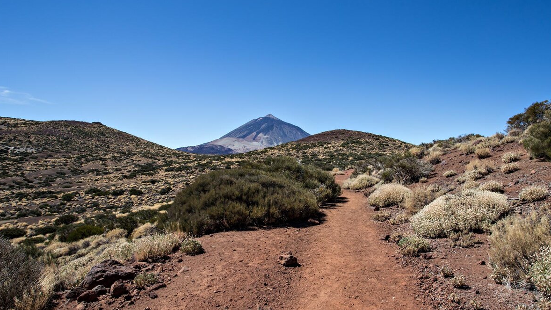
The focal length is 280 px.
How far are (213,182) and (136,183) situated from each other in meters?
27.9

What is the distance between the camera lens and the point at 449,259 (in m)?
5.34

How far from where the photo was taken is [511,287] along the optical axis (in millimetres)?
3861

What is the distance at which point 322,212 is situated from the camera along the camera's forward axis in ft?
36.1

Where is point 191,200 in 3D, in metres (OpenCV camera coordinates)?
(-2.67, 1.50, 9.29)

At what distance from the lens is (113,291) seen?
4.84 metres

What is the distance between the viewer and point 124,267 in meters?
5.56

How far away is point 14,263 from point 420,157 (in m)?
20.5

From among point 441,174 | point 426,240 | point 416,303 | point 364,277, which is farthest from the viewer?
point 441,174

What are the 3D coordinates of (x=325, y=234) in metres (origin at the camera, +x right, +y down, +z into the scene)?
(1.49, 2.34, 8.11)

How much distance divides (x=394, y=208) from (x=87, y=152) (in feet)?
204

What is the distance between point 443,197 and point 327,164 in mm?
25402

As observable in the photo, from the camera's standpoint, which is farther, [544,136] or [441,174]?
[441,174]

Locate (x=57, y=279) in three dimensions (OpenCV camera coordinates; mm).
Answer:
(-3974, 2307, 5416)

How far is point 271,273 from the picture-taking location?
17.7ft

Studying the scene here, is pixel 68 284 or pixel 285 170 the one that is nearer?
pixel 68 284

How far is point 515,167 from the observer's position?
937 centimetres

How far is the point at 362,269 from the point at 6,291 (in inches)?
222

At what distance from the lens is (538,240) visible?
13.6ft

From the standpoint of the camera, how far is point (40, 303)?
4229 millimetres

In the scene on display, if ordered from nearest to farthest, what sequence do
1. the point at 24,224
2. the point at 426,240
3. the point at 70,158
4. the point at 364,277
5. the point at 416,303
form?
the point at 416,303
the point at 364,277
the point at 426,240
the point at 24,224
the point at 70,158

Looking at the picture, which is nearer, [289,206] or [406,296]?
[406,296]

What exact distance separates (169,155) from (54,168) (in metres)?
20.7
